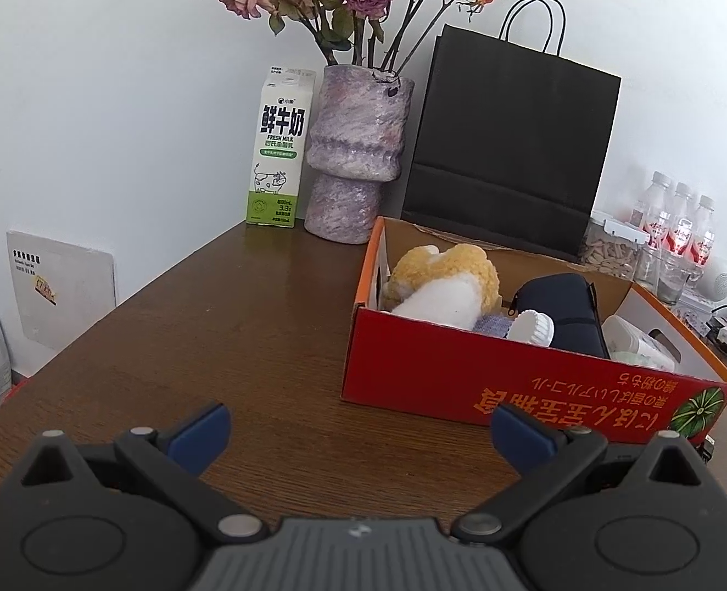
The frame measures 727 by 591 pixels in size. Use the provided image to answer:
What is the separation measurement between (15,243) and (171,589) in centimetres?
117.3

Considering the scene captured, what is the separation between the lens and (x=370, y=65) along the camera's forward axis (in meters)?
0.46

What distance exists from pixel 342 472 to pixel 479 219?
41.1 centimetres

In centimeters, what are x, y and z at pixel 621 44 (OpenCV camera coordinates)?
(42.4, -41.6, 47.9)

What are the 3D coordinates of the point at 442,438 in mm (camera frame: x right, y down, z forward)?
(50, 90, 247)

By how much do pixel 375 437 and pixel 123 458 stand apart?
182mm

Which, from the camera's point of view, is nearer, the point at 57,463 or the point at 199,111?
the point at 57,463

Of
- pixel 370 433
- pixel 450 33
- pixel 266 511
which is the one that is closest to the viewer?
pixel 266 511

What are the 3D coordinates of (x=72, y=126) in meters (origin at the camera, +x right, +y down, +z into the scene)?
(-0.616, -0.364, 0.653)

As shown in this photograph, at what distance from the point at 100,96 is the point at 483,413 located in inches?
33.53

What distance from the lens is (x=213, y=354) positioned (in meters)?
0.28

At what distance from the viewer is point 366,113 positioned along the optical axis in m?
0.48

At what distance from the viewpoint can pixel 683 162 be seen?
0.53 metres

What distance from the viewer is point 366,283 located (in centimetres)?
26.6

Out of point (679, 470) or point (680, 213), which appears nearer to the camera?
point (679, 470)

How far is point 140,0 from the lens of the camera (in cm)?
54.0

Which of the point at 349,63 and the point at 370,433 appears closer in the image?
the point at 370,433

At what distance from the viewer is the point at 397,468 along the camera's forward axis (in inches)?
8.60

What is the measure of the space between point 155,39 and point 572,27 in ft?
2.35

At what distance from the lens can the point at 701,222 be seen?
21.04 inches

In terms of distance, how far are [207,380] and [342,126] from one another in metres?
0.37

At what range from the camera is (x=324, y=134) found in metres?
0.51

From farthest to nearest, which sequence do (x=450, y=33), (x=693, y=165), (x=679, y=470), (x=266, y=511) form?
1. (x=693, y=165)
2. (x=450, y=33)
3. (x=266, y=511)
4. (x=679, y=470)
